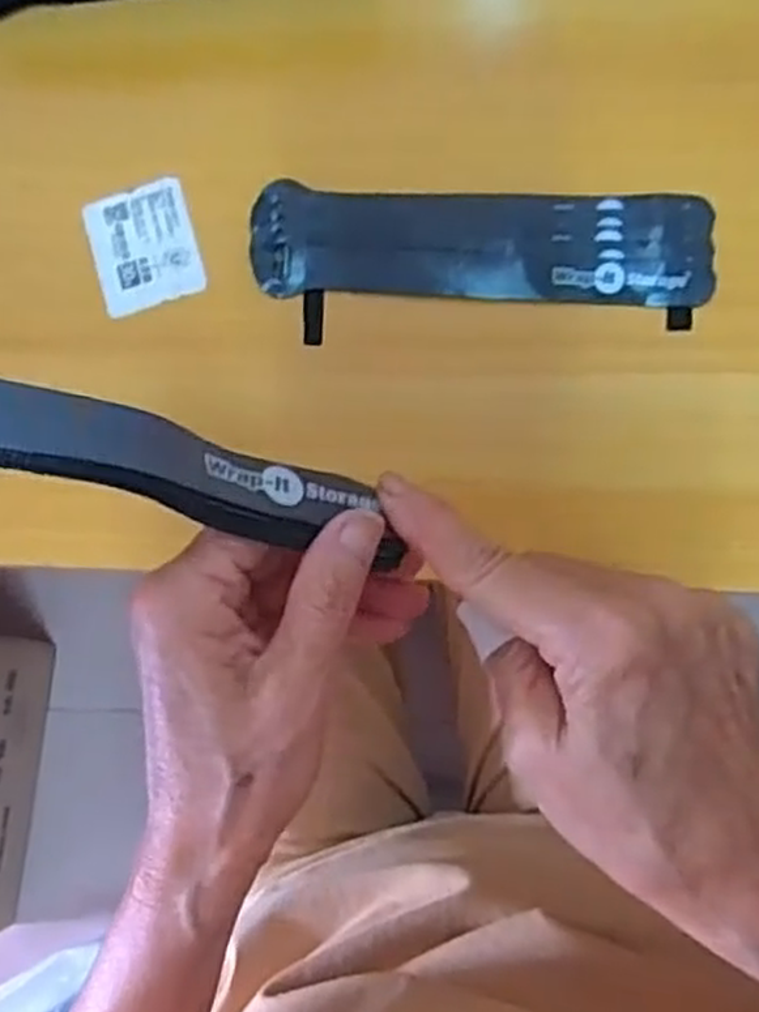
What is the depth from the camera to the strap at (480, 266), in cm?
42.3
